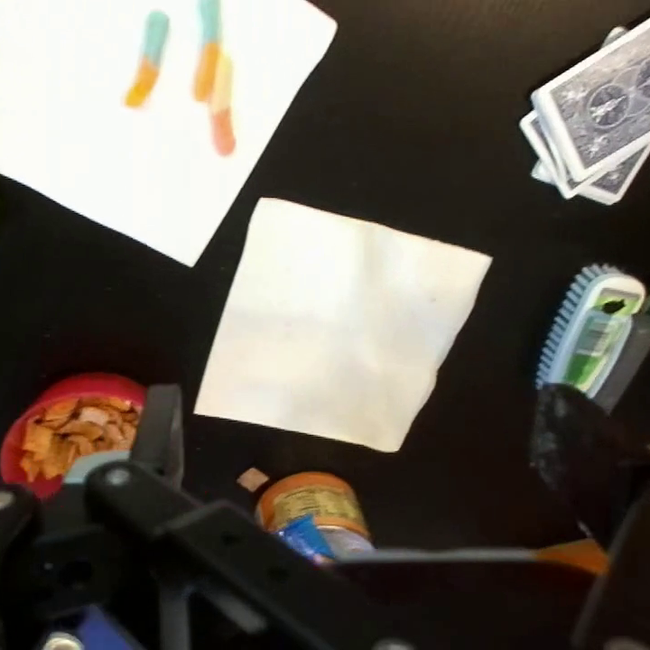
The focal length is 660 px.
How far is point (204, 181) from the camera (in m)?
0.406
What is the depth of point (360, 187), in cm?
41.7
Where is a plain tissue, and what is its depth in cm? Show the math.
Location: (342, 325)
Edge pixels: (225, 301), (443, 362)
Size in pixels = √((443 − 225)² + (362 − 301)²) = 226 px
Actual size ≈ 16.8 cm
Distance = focal length × actual size / size in pixels = 660 × 16.8 / 226 = 49.1 cm
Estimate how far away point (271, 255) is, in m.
0.433
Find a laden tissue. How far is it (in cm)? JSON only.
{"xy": [134, 162], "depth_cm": 39.6}
